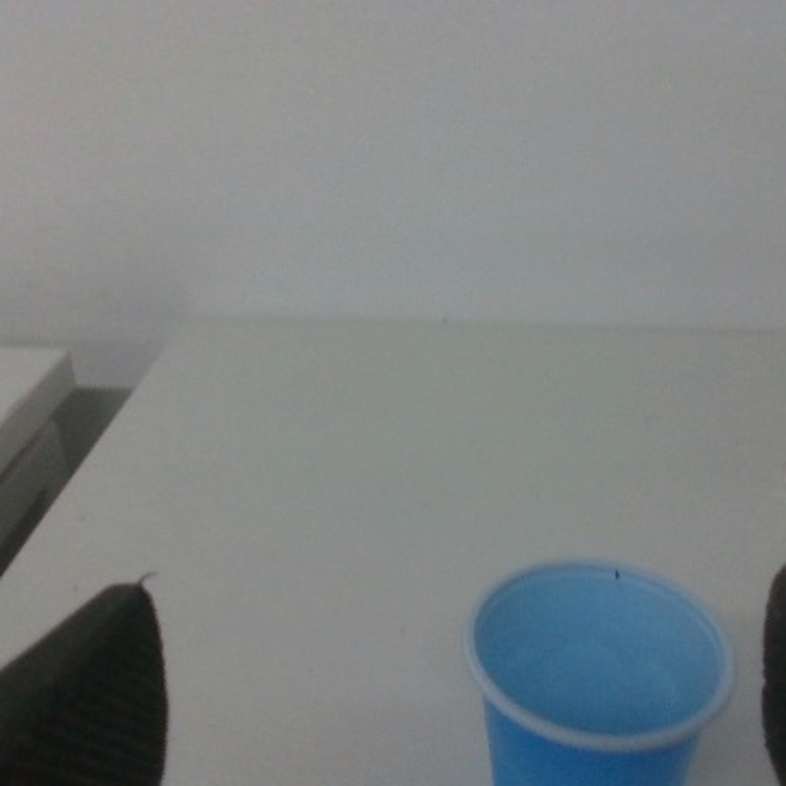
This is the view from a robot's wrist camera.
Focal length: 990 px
the cup side relative to gripper (left/right)	Right
Up or down in image to aim the fingers at the cup	Down
the cup distance along gripper axis	15.5cm
